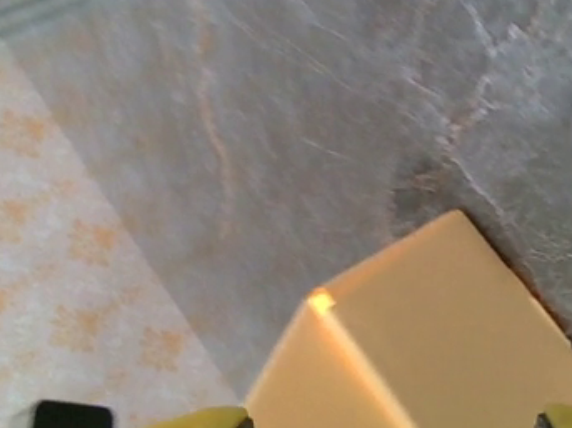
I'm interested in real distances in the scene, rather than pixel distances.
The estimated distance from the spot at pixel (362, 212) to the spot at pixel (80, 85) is 0.337 metres.
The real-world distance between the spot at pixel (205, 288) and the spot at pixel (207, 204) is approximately 0.162 metres.
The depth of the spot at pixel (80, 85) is 0.476 metres.
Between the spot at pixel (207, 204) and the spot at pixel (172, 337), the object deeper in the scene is the spot at pixel (172, 337).
